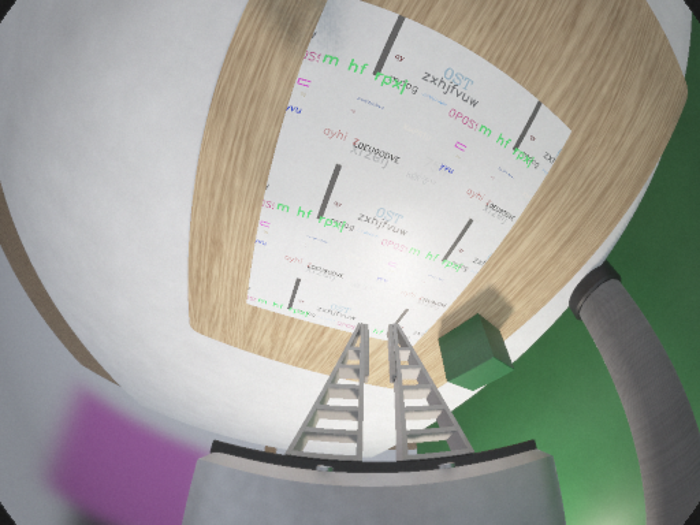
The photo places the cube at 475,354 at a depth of 25.2 cm.
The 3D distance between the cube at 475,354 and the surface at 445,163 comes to 19.9 cm.
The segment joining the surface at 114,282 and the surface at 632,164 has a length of 66.8 cm.
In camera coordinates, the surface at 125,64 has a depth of 11.7 cm.
